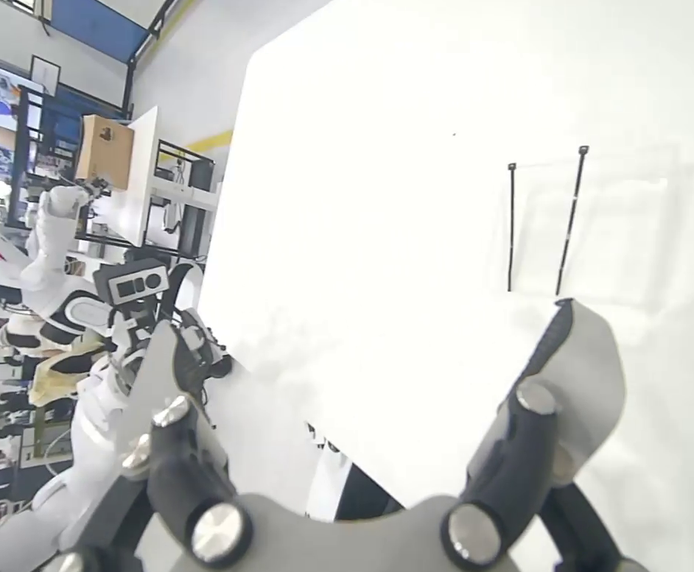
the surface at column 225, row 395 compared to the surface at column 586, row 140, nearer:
The surface at column 586, row 140
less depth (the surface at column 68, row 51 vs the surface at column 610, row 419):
The surface at column 610, row 419
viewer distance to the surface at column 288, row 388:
467 mm
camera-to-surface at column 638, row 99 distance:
227 mm
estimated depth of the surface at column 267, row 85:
634 mm
